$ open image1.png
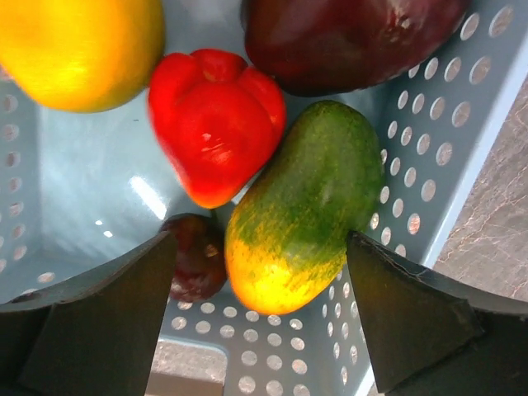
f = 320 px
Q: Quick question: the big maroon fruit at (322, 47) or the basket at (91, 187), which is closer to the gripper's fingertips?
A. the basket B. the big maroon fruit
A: B. the big maroon fruit
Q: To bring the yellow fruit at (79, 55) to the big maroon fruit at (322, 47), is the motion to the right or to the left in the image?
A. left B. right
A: B. right
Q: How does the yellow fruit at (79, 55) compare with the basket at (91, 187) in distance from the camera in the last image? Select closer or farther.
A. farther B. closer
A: B. closer
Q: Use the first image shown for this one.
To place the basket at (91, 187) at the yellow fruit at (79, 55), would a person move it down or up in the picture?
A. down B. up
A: B. up
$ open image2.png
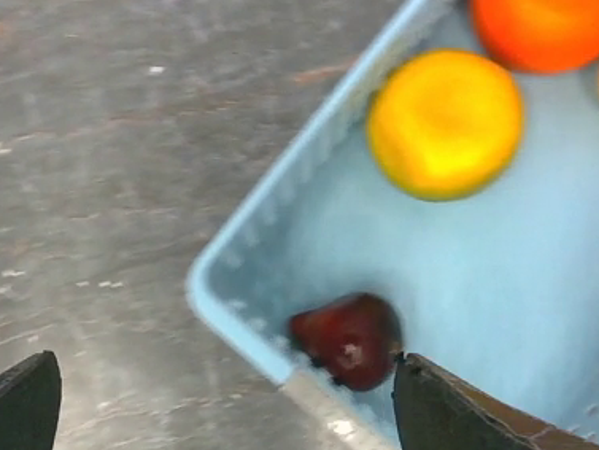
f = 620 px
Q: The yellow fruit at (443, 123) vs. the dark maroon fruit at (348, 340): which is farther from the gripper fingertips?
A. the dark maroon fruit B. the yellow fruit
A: B. the yellow fruit
